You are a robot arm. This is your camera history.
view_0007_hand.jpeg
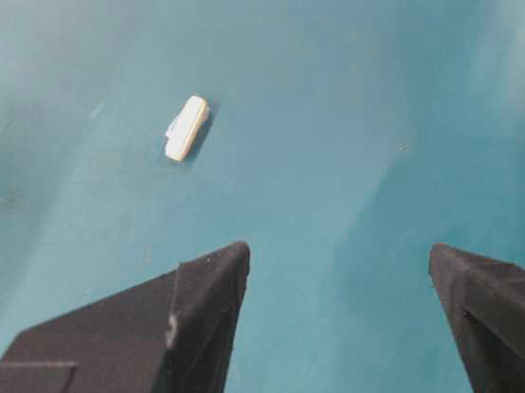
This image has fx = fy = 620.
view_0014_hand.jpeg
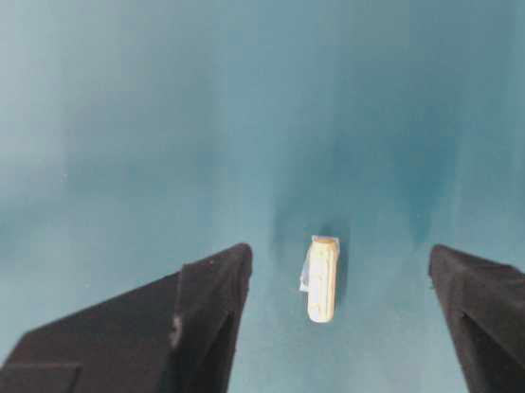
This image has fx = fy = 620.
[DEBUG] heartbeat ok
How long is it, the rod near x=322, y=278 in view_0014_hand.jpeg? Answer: 2.2 centimetres
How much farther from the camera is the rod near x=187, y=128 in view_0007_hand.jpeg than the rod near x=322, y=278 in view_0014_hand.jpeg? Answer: 5.8 centimetres
